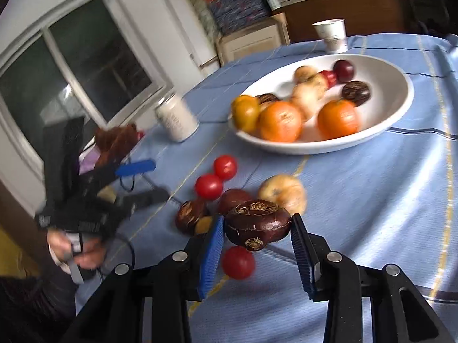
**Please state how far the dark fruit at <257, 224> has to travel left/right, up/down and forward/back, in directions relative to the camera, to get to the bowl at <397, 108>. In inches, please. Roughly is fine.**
right by 6 / up by 4 / forward by 2

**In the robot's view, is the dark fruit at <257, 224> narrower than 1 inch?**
No.

